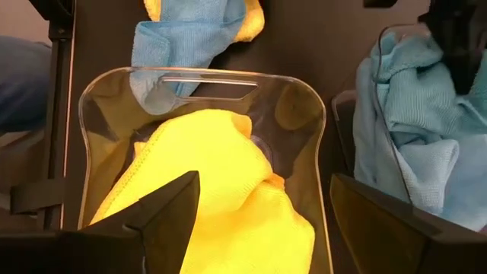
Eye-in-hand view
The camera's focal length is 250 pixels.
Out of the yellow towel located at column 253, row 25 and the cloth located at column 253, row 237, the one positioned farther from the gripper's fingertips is the yellow towel.
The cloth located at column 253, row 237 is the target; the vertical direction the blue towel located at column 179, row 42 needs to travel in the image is down.
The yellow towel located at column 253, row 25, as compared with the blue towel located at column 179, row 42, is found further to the right in the image.
